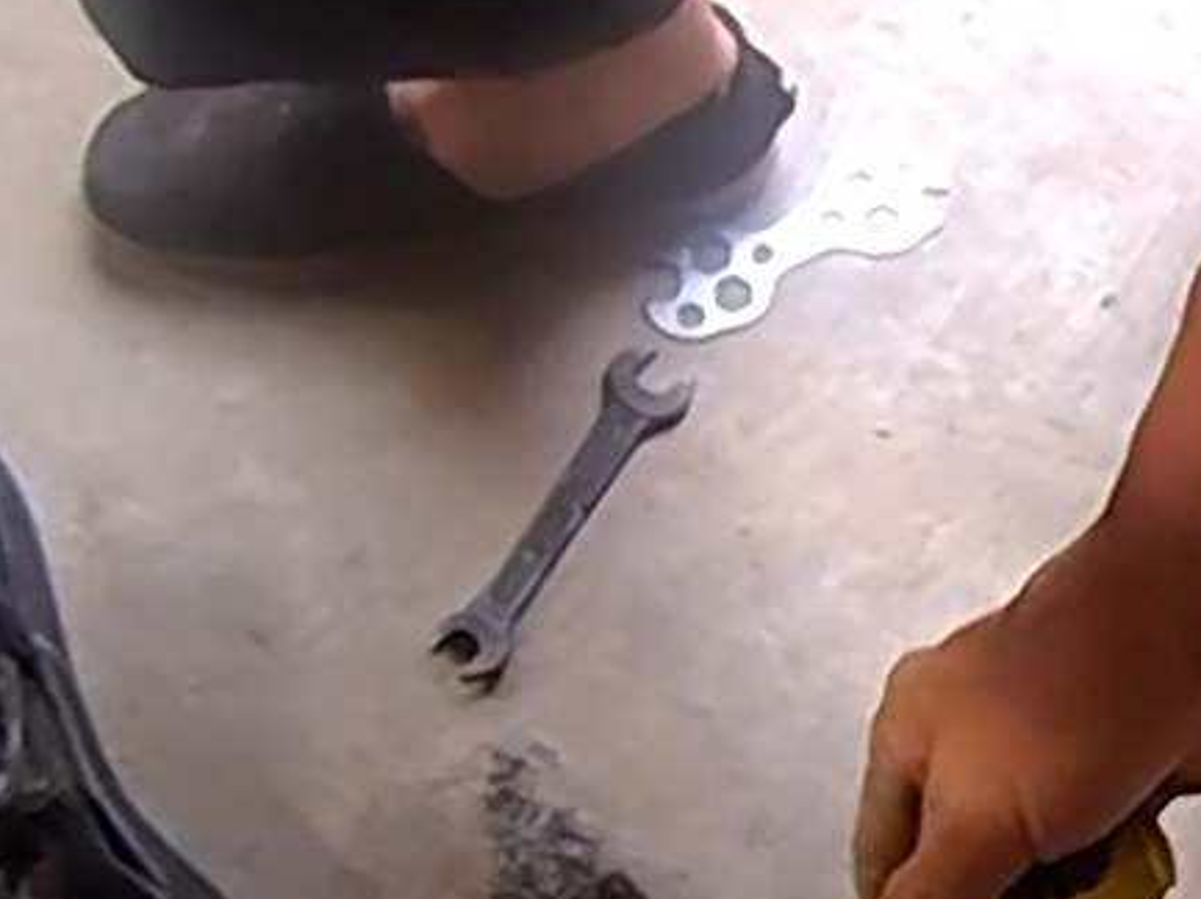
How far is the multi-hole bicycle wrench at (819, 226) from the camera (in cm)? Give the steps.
Opposite edges: (645, 320), (950, 168)
Real size parallel to the image plane ~ 13.0 cm
Size in the image = sqrt((950 - 645)**2 + (320 - 168)**2) = 341 px
Focal length ~ 1900 px
Depth = focal length * real size / size in the image = 1900 * 13.0 / 341 = 72.4 cm
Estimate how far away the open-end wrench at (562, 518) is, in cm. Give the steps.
Opposite edges: (654, 350), (438, 655)
Real size parallel to the image plane ~ 13.2 cm
Size in the image = sqrt((654 - 438)**2 + (655 - 350)**2) = 374 px
Depth = focal length * real size / size in the image = 1900 * 13.2 / 374 = 67.1 cm
